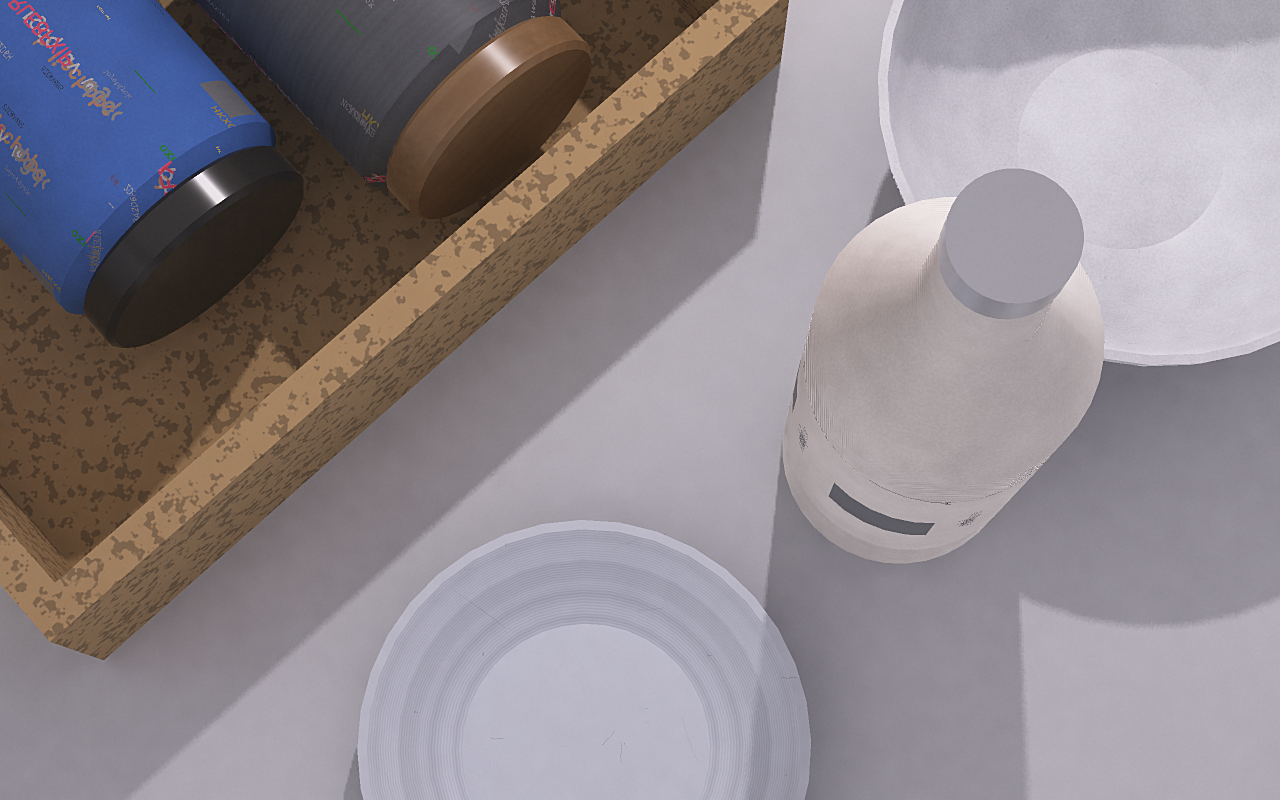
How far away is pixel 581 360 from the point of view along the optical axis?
87.0 centimetres

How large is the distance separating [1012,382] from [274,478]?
0.923ft

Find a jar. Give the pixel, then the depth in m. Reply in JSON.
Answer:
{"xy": [131, 166], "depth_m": 0.790}

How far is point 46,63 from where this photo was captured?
79.6 centimetres

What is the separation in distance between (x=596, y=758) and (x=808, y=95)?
23.3 cm

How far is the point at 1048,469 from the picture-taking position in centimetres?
86.2

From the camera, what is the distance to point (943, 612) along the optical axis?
0.85m

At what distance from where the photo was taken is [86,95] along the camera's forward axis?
2.607ft

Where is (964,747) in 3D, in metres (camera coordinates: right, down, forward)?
(0.105, 0.112, 0.847)

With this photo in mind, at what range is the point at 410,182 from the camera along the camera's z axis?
0.81 meters

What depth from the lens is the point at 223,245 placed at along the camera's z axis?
823 mm

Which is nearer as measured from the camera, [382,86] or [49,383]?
[382,86]

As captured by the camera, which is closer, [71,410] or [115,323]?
[115,323]

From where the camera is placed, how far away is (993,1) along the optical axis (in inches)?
34.11

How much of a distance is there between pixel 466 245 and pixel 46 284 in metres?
0.13

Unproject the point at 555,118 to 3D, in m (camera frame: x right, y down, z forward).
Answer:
(-0.027, -0.091, 0.853)

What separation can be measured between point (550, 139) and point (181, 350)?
0.464ft
